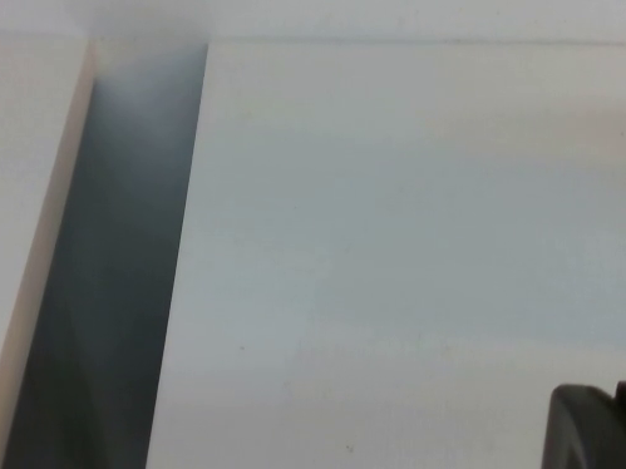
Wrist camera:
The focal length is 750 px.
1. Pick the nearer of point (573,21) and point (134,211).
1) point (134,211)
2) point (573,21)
2)
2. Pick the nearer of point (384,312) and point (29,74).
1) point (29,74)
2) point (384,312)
2)
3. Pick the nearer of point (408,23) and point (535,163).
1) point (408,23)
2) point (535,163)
2)
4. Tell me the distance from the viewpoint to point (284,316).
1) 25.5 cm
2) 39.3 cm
2)
